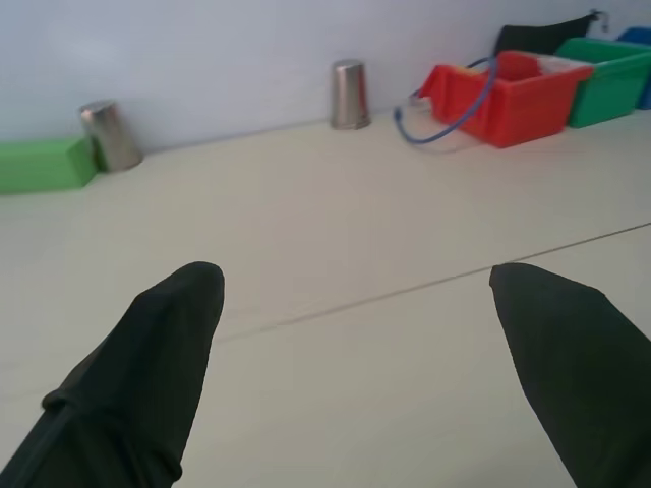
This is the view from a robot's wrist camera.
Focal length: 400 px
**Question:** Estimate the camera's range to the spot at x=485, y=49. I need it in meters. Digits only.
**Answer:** 0.613

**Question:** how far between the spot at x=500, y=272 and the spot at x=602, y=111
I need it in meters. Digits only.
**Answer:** 0.542

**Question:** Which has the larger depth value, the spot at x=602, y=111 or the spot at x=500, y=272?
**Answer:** spot at x=602, y=111

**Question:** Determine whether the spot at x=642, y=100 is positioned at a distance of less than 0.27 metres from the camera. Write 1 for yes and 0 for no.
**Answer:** 0

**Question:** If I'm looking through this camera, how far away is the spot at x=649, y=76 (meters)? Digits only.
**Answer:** 0.512

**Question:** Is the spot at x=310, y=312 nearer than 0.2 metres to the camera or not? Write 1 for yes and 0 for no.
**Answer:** 0

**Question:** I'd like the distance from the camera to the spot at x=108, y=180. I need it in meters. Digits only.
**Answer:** 0.528

